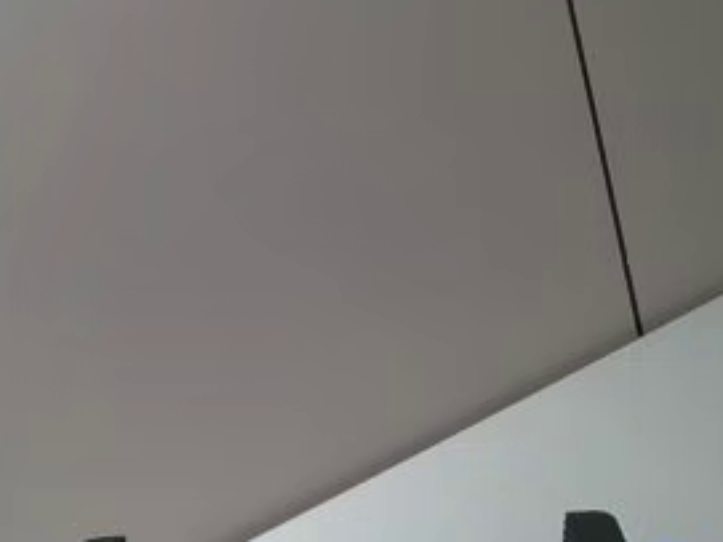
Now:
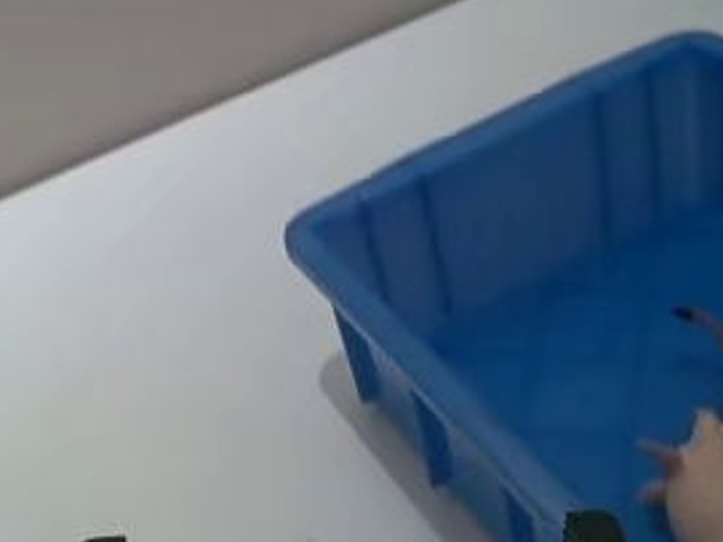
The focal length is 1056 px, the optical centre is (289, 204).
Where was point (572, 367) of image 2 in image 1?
out of view
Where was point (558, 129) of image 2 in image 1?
out of view
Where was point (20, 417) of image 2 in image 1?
out of view
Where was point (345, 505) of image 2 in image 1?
out of view
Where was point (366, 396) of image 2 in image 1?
out of view
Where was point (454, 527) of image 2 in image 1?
out of view
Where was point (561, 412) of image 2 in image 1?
out of view
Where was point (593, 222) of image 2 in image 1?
out of view
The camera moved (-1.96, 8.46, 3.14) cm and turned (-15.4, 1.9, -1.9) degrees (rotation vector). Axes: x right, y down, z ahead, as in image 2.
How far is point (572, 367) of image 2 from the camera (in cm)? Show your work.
Same point in image 1: out of view, so can't triangulate
Depth by eye ≈ 35.2 cm
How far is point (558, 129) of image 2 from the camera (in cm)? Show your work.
Same point in image 1: out of view, so can't triangulate
Depth by eye ≈ 35.9 cm
